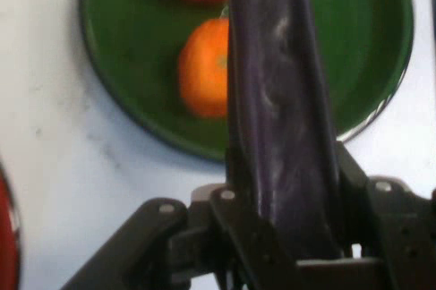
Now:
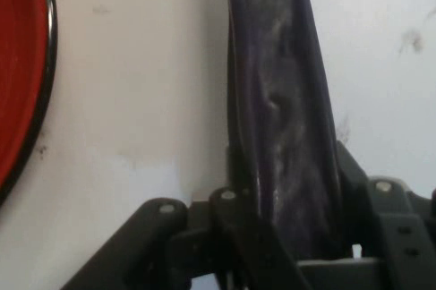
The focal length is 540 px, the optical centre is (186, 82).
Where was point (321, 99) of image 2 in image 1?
moved
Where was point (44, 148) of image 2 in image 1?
out of view
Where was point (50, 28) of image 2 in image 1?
out of view
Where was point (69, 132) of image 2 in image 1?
out of view
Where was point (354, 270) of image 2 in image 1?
on the gripper
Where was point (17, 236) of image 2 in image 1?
out of view
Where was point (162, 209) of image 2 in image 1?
on the gripper
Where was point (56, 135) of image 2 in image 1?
out of view
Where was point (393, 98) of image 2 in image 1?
out of view
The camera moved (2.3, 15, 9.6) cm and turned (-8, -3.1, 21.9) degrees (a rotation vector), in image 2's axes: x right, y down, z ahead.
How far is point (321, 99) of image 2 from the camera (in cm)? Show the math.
Match in image 1: it moved, so can't triangulate
Estimated depth ~ 16.6 cm
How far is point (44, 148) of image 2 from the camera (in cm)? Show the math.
Match in image 1: out of view, so can't triangulate
Estimated depth ~ 25.1 cm
